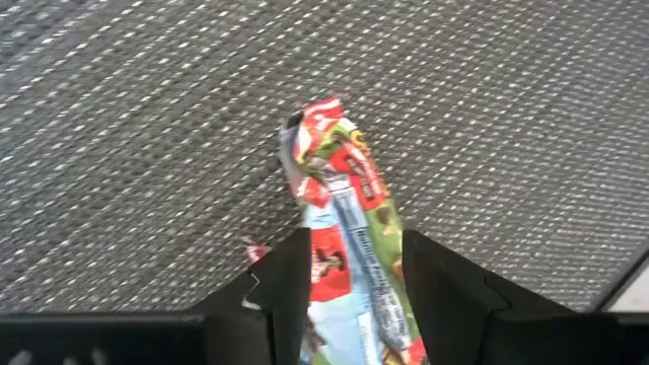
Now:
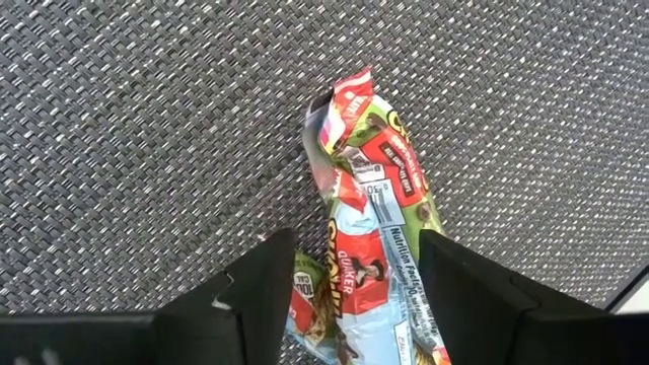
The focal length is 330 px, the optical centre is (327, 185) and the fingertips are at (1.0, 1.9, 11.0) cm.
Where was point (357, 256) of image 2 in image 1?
[320, 248]
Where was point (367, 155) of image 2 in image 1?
[334, 166]
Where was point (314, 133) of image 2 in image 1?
[290, 147]
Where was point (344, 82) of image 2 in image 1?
[314, 106]
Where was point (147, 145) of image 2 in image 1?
[152, 156]
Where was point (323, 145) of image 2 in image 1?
[296, 157]
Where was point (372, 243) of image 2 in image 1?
[333, 237]
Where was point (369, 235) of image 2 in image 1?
[329, 229]
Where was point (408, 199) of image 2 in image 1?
[368, 203]
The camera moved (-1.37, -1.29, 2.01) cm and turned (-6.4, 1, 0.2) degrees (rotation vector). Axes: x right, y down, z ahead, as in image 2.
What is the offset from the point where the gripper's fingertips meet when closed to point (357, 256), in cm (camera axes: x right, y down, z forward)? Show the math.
Same point in image 1: (320, 248)
Lens distortion: small
Corrected for the turn = (320, 248) rotated by (6.4, -1, -0.2) degrees = (315, 210)
Shift in y = 210 - 256 = -46 px
Pixels from centre = 210 - 185 = 25 px
Depth = (focal length * move down - pixels from centre * move ahead) / shift = (330 * (-1.29) - 25 * 2.01) / (-46) = (-425.7 - 50.25) / (-46) = -475.95 / (-46) = 10.3 cm
Right of the camera = (x - centre x) * depth / focal length = (357 - 327) * 10.3 / 330 = 0.9 cm
Down from the camera = (y - centre y) * depth / focal length = (256 - 185) * 10.3 / 330 = 2.2 cm
Offset = (right, down, depth) - fingertips = (0.9, 2.2, 10.3) - (1.0, 1.9, 11.0) = (-0.1, 0.3, -0.7) cm
Between the fingers? yes
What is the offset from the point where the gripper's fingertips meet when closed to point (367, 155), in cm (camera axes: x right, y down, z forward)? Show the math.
Same point in image 1: (334, 166)
Lens distortion: small
Corrected for the turn = (334, 166) rotated by (6.4, -1, -0.2) degrees = (328, 129)
Shift in x = 328 - 367 = -39 px
Pixels from centre = 328 - 327 = 1 px
Depth = (focal length * move right - pixels from centre * move ahead) / shift = (330 * (-1.37) - 1 * 2.01) / (-39) = (-452.1 - 2.01) / (-39) = -454.11 / (-39) = 11.6 cm
Right of the camera = (x - centre x) * depth / focal length = (367 - 327) * 11.6 / 330 = 1.4 cm
Down from the camera = (y - centre y) * depth / focal length = (155 - 185) * 11.6 / 330 = -1.1 cm
Offset = (right, down, depth) - fingertips = (1.4, -1.1, 11.6) - (1.0, 1.9, 11.0) = (0.4, -3.0, 0.6) cm
Between the fingers? no
